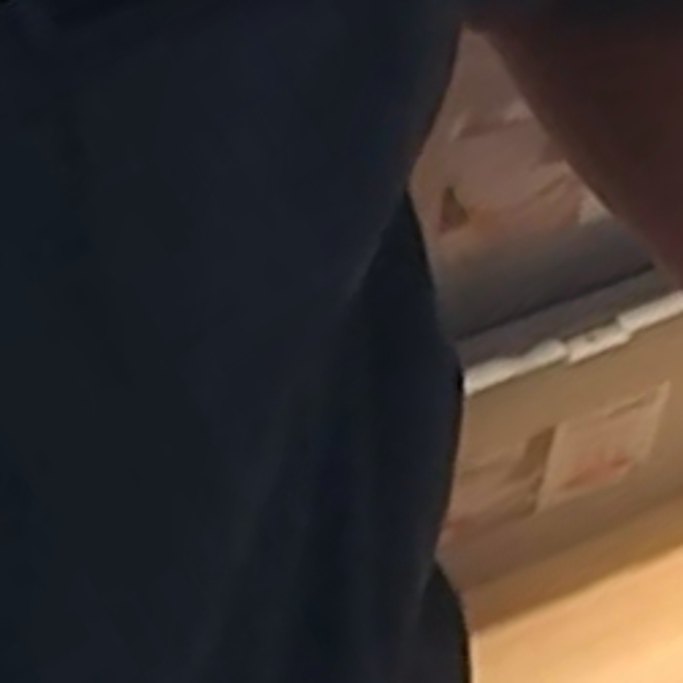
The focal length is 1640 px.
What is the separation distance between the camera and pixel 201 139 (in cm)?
21.8

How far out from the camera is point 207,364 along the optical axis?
0.806 feet

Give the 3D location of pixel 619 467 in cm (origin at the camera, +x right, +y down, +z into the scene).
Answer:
(23.7, 10.7, 140.2)

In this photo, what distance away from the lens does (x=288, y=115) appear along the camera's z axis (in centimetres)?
22.5

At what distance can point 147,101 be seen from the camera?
0.208m

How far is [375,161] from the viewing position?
24.5cm

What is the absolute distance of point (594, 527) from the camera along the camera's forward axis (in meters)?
1.494

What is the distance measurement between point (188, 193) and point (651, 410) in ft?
3.856

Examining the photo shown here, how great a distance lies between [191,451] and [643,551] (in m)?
1.285

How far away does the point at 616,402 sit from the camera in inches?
51.77

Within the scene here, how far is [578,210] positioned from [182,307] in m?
0.908

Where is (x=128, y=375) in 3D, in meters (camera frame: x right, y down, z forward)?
(-0.030, 0.005, 0.238)

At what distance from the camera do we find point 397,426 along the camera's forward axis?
0.398 metres

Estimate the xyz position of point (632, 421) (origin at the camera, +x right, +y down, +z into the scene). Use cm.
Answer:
(24.1, 6.6, 135.4)

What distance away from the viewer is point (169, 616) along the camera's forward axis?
0.286 meters

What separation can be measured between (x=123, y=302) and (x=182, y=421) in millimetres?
29

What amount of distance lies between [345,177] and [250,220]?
1.7 cm
